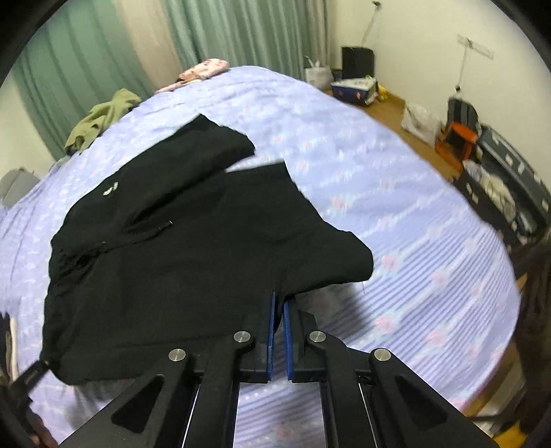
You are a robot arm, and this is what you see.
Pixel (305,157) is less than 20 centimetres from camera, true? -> No
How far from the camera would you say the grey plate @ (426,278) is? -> I can't tell, because I don't see any grey plate.
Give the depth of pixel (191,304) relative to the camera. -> 17.7 centimetres
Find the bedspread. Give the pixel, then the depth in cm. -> (413,224), 23.4 centimetres
